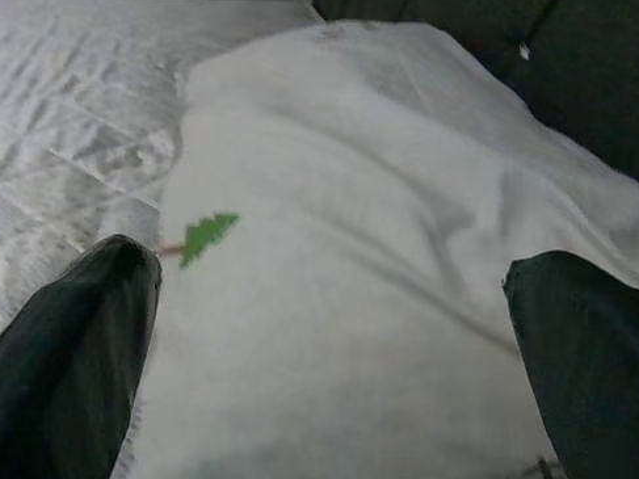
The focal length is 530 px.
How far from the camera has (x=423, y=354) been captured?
0.24 meters

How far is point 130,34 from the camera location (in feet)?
3.39

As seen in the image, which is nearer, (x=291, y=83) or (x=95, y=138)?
(x=291, y=83)

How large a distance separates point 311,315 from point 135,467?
0.13 meters

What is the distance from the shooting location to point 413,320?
248 mm

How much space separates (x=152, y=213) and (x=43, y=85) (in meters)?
0.39

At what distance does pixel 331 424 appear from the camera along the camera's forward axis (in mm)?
238

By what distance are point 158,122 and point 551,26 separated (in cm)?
49.5

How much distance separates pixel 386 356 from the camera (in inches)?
9.58

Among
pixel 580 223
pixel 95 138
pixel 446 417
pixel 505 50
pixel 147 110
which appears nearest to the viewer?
pixel 446 417

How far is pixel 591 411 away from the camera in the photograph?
0.08 m

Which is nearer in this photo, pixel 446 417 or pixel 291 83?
pixel 446 417

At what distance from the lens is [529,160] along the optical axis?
0.30 meters

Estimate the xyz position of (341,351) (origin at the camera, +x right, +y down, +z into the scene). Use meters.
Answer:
(0.010, 0.051, 0.247)

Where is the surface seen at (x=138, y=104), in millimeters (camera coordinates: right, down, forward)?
(-264, -196, 768)

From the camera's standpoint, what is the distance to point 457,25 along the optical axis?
61.1 cm

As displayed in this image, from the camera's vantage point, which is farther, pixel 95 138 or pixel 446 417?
pixel 95 138

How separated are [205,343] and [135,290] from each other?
7.63 inches

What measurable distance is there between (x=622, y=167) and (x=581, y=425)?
13.92 inches

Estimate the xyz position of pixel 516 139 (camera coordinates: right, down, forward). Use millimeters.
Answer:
(118, -60, 331)

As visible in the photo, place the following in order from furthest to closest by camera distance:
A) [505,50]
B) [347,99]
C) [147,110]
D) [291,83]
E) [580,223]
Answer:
1. [147,110]
2. [505,50]
3. [291,83]
4. [347,99]
5. [580,223]

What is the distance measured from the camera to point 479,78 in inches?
18.39

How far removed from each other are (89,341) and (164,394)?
224 millimetres
